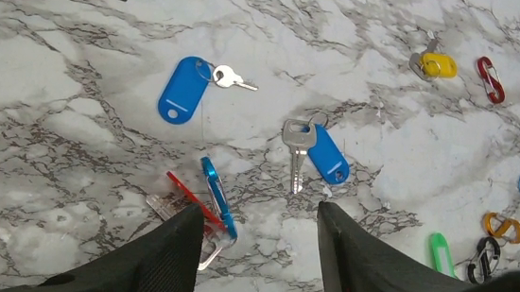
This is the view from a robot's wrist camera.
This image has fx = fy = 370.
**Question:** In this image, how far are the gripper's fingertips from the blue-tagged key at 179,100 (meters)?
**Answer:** 0.115 m

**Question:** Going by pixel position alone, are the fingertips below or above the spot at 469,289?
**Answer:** above

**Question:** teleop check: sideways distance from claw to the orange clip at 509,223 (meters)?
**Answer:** 0.223 m right

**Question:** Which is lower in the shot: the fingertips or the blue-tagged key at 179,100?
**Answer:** the fingertips

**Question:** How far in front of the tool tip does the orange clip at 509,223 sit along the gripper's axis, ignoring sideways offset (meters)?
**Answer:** 0.094 m

